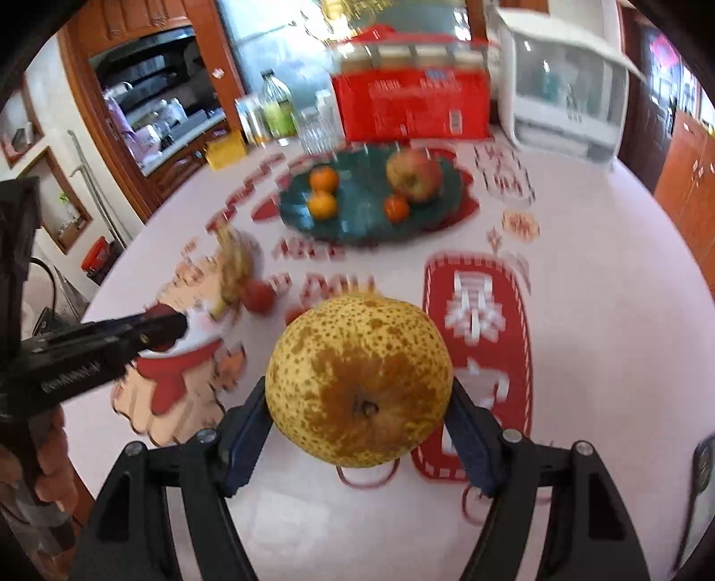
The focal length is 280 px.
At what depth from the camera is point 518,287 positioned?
9.01 inches

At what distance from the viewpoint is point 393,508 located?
147 millimetres

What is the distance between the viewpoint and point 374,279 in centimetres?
26.3

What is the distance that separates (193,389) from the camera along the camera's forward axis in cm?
22.3

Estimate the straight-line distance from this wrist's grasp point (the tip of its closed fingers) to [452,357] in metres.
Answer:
0.105

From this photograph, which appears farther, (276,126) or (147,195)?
(147,195)

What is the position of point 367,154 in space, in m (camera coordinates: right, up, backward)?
(0.015, 0.246, -0.391)

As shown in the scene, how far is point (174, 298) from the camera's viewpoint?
0.306m

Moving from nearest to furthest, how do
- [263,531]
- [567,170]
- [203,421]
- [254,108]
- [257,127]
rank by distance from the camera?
[263,531], [203,421], [567,170], [254,108], [257,127]

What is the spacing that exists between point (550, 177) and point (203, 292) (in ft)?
1.800

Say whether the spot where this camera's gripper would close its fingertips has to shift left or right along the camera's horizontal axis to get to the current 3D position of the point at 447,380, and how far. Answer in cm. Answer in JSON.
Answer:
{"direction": "right", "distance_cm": 3.1}

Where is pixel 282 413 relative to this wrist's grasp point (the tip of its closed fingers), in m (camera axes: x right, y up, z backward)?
(-0.027, 0.001, 0.044)

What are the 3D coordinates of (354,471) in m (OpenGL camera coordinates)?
(-0.003, -0.115, -0.167)

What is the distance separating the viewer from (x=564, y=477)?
0.055m

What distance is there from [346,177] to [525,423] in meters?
0.381

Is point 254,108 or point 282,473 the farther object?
point 254,108

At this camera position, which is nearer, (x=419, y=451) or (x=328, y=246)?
(x=419, y=451)

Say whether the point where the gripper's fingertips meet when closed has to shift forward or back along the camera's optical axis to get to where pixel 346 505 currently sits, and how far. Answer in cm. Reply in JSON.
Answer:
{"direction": "forward", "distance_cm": 2.3}

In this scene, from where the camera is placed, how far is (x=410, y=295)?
0.804ft

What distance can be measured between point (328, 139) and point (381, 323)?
52.2 cm

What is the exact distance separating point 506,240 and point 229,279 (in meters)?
0.304

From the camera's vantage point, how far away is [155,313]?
0.151 meters

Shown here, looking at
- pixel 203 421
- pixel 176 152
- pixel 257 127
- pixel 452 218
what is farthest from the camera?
pixel 176 152

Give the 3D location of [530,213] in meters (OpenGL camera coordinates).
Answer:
(0.221, 0.121, -0.286)

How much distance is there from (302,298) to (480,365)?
0.175 m

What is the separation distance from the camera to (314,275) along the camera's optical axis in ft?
0.920

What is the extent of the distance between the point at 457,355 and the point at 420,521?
0.130 m
